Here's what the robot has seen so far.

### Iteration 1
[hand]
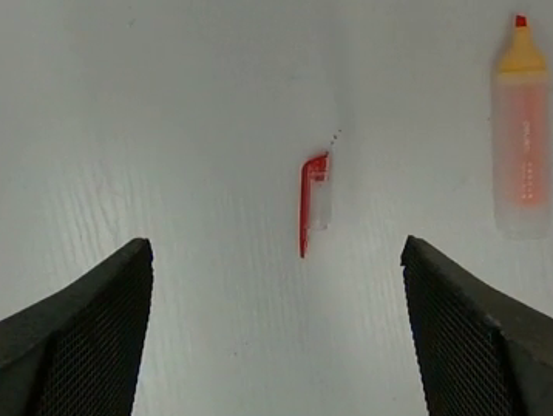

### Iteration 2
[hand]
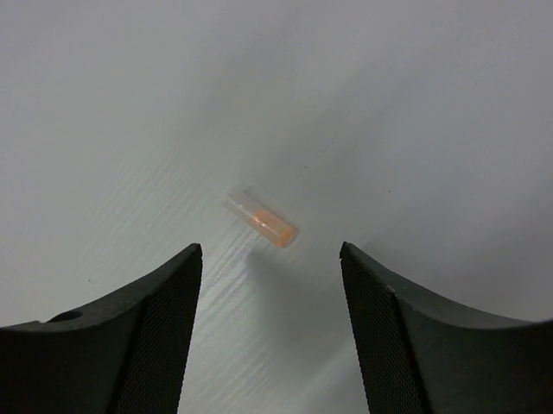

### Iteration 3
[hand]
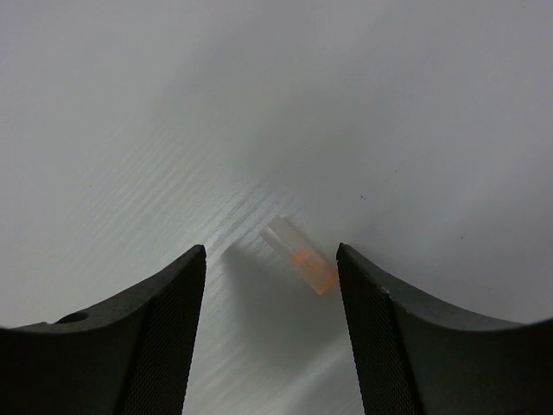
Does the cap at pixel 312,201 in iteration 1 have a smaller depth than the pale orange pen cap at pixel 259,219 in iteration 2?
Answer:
no
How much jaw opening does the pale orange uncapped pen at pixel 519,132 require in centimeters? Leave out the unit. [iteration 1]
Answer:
2.6
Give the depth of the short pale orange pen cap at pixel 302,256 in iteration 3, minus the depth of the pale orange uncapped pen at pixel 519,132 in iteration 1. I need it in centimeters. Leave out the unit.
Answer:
-12.9
